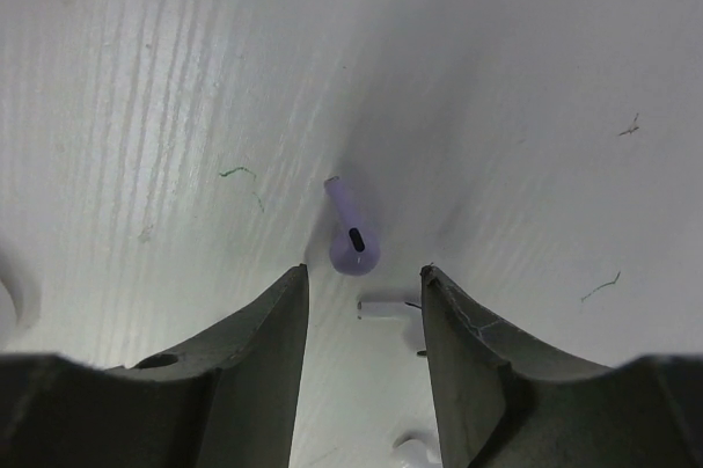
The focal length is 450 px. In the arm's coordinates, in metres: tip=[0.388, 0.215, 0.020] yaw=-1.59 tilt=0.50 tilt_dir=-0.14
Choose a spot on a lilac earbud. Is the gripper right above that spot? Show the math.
Lilac earbud: at (353, 250)
Going straight down, the gripper lands at: (364, 266)
Error right in the image ≈ -0.003 m
Error up in the image ≈ 0.006 m
Image right, in the arm's axes = (cos(yaw), sin(yaw)) = (cos(-1.59), sin(-1.59)) = (-0.019, -1.000)
Image up, in the arm's axes = (-sin(yaw), cos(yaw)) = (1.000, -0.019)
Move = error right × image right + error up × image up = -0.003 × (-0.019, -1.000) + 0.006 × (1.000, -0.019) = (0.006, 0.003) m
Goal = tip + move = (0.388, 0.215) + (0.006, 0.003) = (0.394, 0.218) m
Distance to move = √(0.006² + 0.003²) = 0.007 m
Lined up (within 0.02 m)? 0.007 < 0.02, so yes
